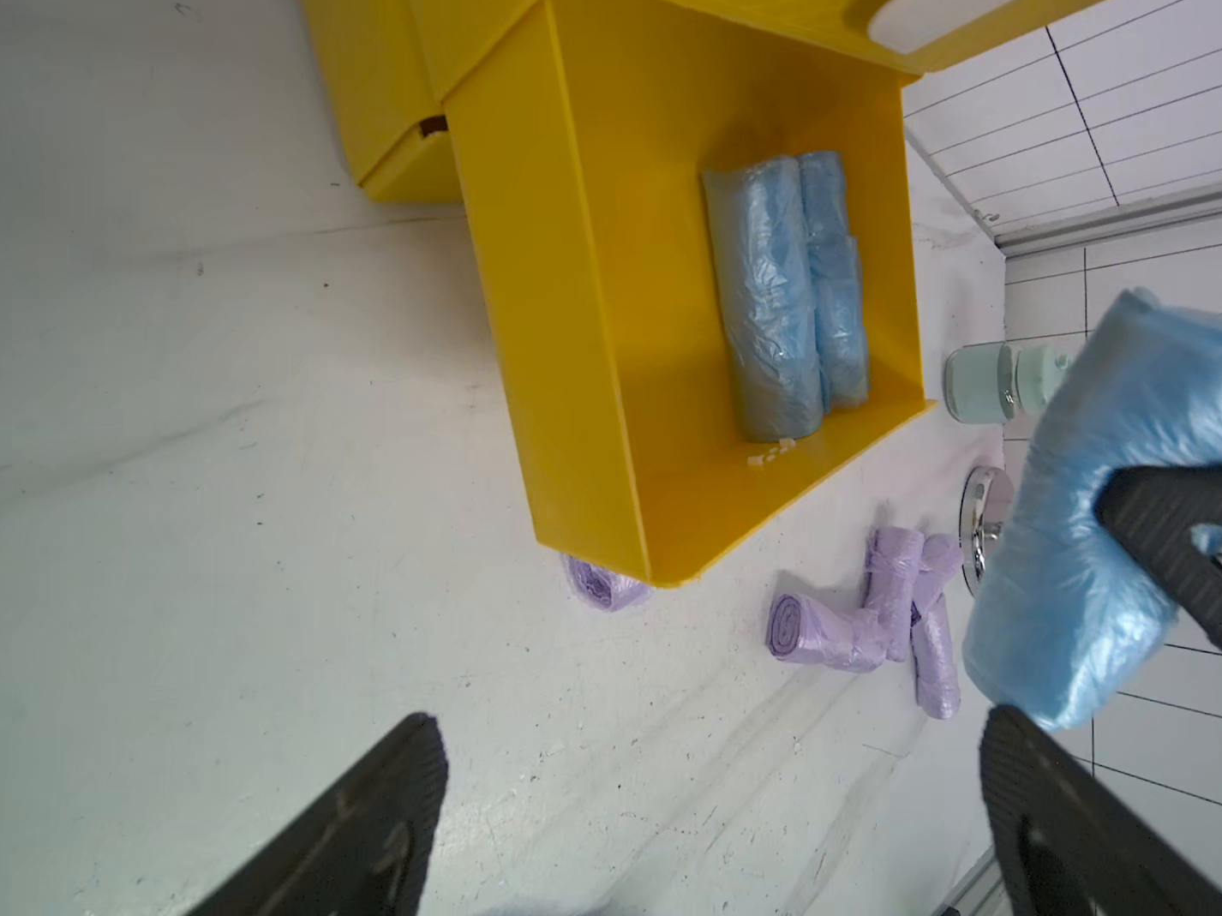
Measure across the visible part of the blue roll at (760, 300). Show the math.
Actual span: about 3.9 cm
Opposite edges: (720, 306), (812, 294)
Span in pixels = sqrt((812 - 720)^2 + (306 - 294)^2) = 93 px
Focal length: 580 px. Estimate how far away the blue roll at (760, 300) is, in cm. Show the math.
Depth = focal length * actual span / span in pixels = 580 * 3.9 / 93 = 24.3 cm
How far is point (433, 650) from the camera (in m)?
0.232
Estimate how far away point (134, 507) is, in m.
0.172
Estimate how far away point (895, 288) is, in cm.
27.5
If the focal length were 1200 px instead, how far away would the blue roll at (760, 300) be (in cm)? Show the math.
Depth = focal length * actual span / span in pixels = 1200 * 3.9 / 93 = 50.3 cm
